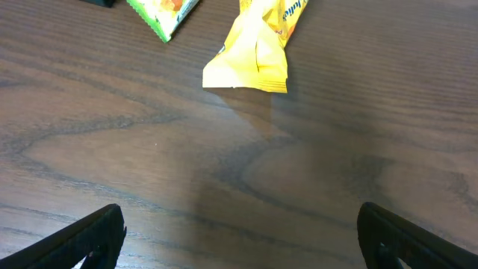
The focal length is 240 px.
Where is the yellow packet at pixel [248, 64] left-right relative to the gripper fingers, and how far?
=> Right: 0.3 in.
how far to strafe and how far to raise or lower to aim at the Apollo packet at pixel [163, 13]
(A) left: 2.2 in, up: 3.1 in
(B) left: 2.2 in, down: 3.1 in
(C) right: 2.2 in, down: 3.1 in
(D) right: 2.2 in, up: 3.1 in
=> A
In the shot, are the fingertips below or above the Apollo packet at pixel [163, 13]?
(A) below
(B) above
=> A
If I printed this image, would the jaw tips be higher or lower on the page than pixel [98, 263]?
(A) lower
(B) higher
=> B
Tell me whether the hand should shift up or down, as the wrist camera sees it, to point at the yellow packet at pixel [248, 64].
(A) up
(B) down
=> A
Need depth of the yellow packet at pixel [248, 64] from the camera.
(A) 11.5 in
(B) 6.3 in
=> B
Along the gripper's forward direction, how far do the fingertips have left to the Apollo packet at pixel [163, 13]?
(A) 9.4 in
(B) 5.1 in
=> B
